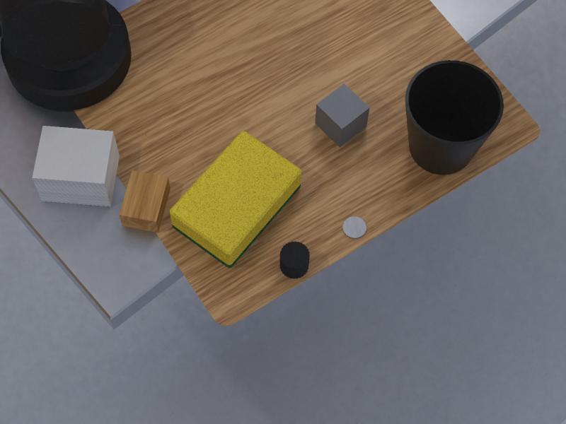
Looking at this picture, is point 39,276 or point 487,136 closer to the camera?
point 487,136

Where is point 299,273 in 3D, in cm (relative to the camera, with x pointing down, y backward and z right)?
(5.6, -100.3, 1.5)

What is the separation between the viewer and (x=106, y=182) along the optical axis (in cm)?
100.8

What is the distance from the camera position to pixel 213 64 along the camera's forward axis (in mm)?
1111

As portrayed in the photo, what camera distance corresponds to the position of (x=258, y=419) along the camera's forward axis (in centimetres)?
160.8

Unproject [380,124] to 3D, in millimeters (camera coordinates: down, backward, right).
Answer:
(-86, -1084, 96)

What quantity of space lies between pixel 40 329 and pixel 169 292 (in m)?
0.200

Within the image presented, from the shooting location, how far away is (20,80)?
1.061 m

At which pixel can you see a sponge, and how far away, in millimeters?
[235, 198], 1009 millimeters

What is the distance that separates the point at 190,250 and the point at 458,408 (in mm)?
732

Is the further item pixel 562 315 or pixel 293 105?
pixel 562 315

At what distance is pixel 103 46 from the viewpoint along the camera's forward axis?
1.077m

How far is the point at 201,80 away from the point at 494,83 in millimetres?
291

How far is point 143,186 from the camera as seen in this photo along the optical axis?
1.024 m

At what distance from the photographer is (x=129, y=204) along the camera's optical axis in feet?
3.331

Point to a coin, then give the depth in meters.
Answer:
(354, 227), 1.033 meters

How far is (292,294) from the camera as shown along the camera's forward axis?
5.554 feet

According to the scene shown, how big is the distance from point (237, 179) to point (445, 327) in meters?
0.745

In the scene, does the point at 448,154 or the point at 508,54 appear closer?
the point at 448,154
